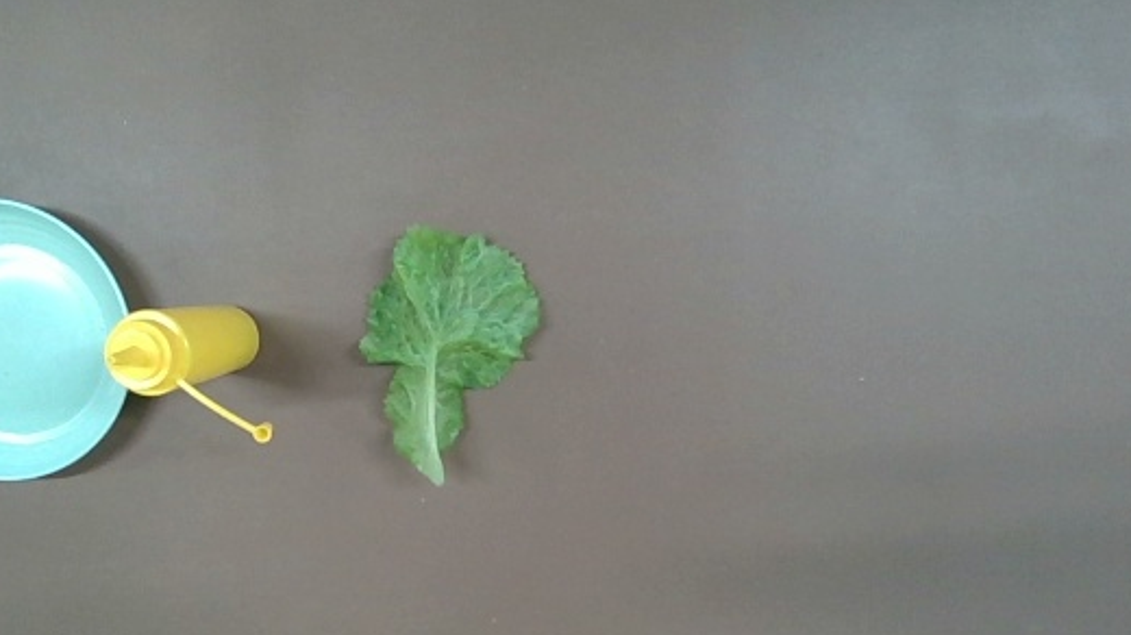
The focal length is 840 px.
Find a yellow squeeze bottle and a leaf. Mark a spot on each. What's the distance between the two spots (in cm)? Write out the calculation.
Yellow squeeze bottle: pixel (162, 351), depth ≈ 45.5 cm
Leaf: pixel (455, 312), depth ≈ 57.3 cm
Difference in the image plane ≈ 16.1 cm
Depth difference = 57.3 - 45.5 = 11.8 cm
Total distance = √(difference in the image plane² + depth difference²) = √(16.1² + 11.8²) = 20.0 cm
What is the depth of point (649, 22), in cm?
55.3
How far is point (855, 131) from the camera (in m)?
0.555
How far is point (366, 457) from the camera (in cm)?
61.1
